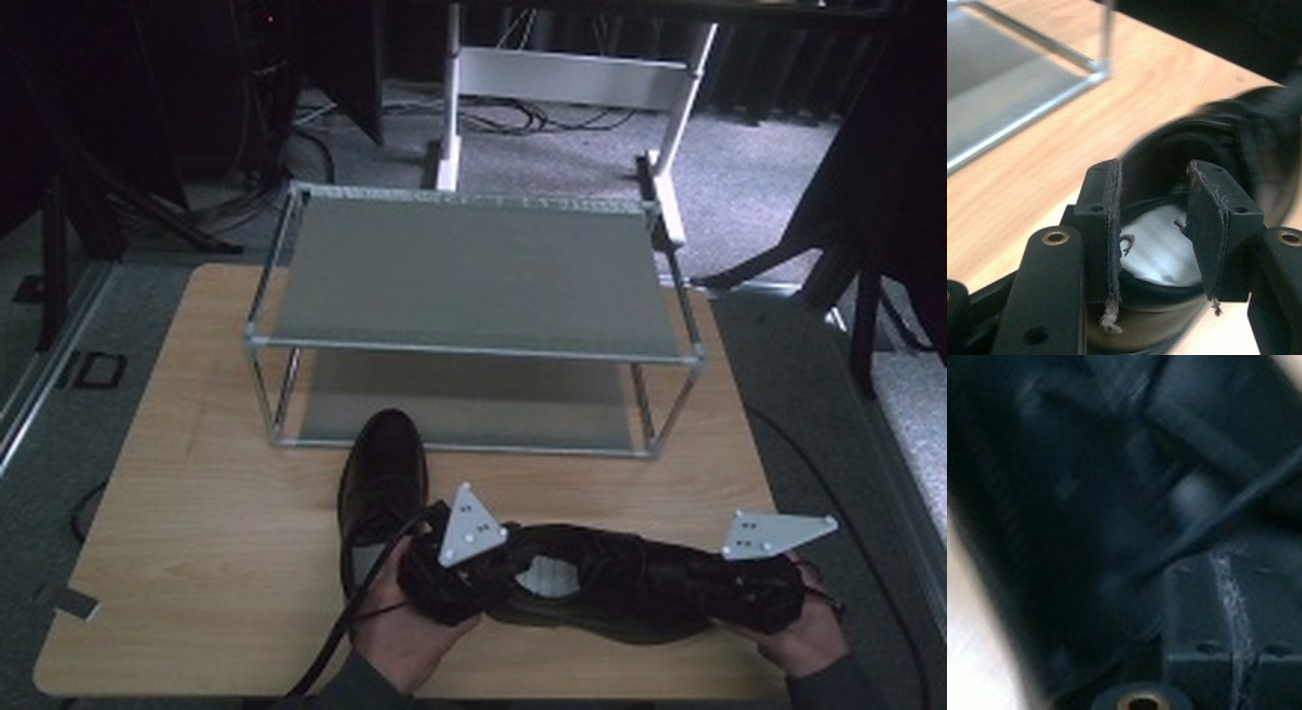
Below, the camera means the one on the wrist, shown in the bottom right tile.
the spot at pixel x=1286, y=365 depth: 24.0 cm
the spot at pixel x=1179, y=619 or the spot at pixel x=965, y=598 nearer camera: The spot at pixel x=1179, y=619
the spot at pixel x=988, y=627 distance from the spot at pixel x=1006, y=644: 0.9 cm
the spot at pixel x=1006, y=644 depth value: 19.8 cm
the spot at pixel x=988, y=627 depth from viewpoint: 20.3 cm
